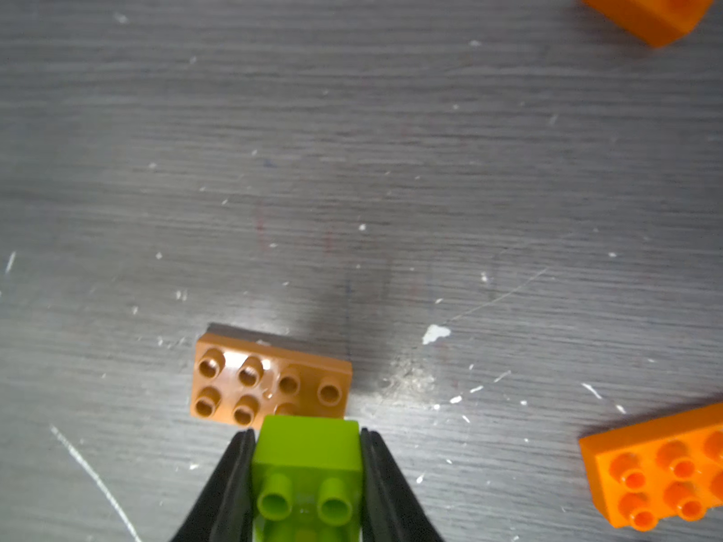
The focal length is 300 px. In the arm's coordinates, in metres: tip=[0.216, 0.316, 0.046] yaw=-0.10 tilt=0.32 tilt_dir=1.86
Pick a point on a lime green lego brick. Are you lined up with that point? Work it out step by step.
Lime green lego brick: pixel (307, 443)
Going straight down, the gripper lands at: (319, 445)
Gap right in the picture ≈ -0.003 m
Gap up in the picture ≈ 0.008 m
Picture right, in the arm's axes = (cos(yaw), sin(yaw)) = (cos(-0.10), sin(-0.10)) = (0.995, -0.100)
Picture up, in the arm's axes = (-sin(yaw), cos(yaw)) = (0.100, 0.995)
Move = gap right * picture right + gap up * picture up = -0.003 * (0.995, -0.100) + 0.008 * (0.100, 0.995) = (-0.002, 0.008) m
Target = tip + move = (0.216, 0.316) + (-0.002, 0.008) = (0.214, 0.324) m
Distance to move = sqrt((-0.002)^2 + 0.008^2) = 0.008 m
Lined up (within 0.02 m)? 0.008 < 0.02, so yes
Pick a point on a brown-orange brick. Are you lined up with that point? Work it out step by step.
Brown-orange brick: pixel (270, 380)
Going straight down, the gripper lands at: (319, 445)
Gap right in the picture ≈ -0.022 m
Gap up in the picture ≈ 0.009 m
Picture right, in the arm's axes = (cos(yaw), sin(yaw)) = (cos(-0.10), sin(-0.10)) = (0.995, -0.100)
Picture up, in the arm's axes = (-sin(yaw), cos(yaw)) = (0.100, 0.995)
Move = gap right * picture right + gap up * picture up = -0.022 * (0.995, -0.100) + 0.009 * (0.100, 0.995) = (-0.021, 0.011) m
Target = tip + move = (0.216, 0.316) + (-0.021, 0.011) = (0.195, 0.327) m
Distance to move = sqrt((-0.021)^2 + 0.011^2) = 0.024 m
Lined up (within 0.02 m)? 0.024 >= 0.02, so no
